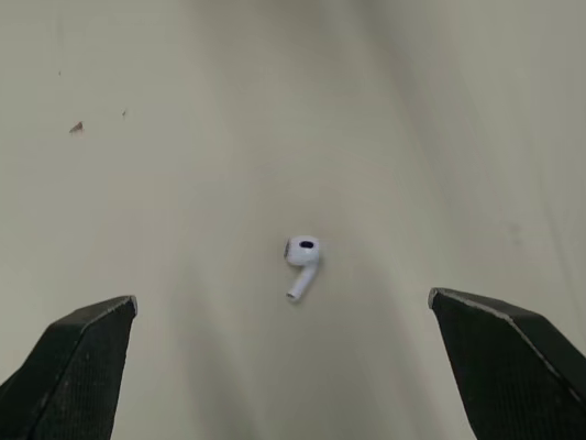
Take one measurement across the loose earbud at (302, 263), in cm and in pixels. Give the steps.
Physical span ≈ 2.6 cm
Endpoints: (302, 235), (302, 296)
Span in the image = 296 - 235 = 61 px
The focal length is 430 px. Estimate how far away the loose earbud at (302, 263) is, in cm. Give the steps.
Distance = focal length * physical span / span in the image = 430 * 2.6 / 61 = 18.3 cm
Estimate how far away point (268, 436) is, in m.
0.174
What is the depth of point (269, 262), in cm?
18.3
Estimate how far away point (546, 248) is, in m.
0.208
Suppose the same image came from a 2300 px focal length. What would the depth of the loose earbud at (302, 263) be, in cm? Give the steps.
Distance = focal length * physical span / span in the image = 2300 * 2.6 / 61 = 98.0 cm
